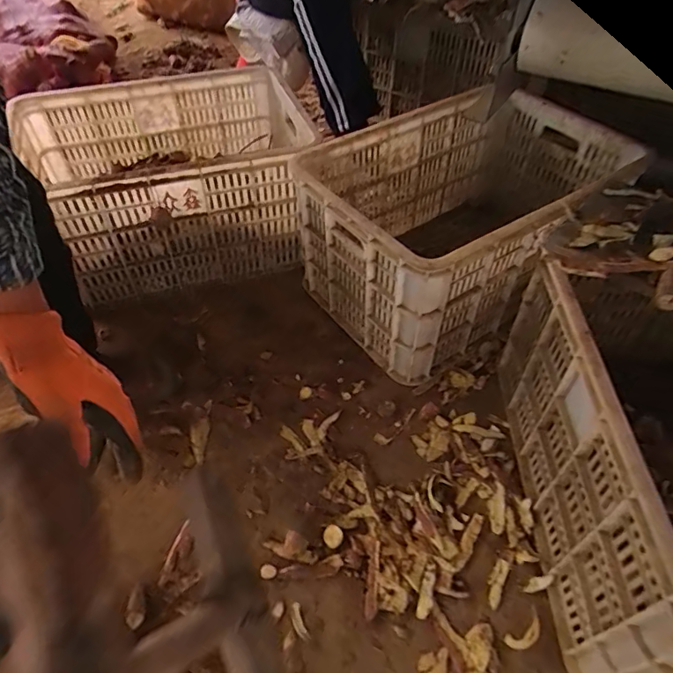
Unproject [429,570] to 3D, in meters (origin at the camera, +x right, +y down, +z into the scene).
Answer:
(0.123, 0.309, 0.649)

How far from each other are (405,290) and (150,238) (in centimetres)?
49.3

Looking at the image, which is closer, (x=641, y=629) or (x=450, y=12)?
(x=641, y=629)

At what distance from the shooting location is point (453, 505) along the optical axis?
2.338 feet

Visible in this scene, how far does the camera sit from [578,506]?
1.908ft

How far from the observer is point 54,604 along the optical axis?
0.138 metres

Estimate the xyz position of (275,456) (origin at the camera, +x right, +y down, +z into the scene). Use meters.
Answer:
(-0.096, 0.189, 0.772)

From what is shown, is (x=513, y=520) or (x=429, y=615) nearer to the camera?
(x=429, y=615)

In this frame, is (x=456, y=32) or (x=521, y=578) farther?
(x=456, y=32)

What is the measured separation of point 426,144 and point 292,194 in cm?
31.7

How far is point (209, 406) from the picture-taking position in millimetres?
811

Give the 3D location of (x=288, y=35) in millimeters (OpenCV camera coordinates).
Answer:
(-135, -847, 1385)

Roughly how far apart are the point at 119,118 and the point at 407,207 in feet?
2.129

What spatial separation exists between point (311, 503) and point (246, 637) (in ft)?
1.280

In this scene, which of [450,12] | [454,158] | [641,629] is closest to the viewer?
[641,629]

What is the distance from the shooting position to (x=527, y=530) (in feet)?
2.242

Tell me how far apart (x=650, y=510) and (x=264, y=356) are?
0.625 metres

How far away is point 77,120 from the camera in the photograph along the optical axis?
41.13 inches

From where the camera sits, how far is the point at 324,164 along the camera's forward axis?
86.6cm

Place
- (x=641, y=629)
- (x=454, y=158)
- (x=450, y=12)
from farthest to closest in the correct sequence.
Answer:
(x=450, y=12) > (x=454, y=158) > (x=641, y=629)

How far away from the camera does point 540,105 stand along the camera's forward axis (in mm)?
1014

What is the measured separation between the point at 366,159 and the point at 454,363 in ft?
1.366

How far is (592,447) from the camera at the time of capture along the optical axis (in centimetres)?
55.2
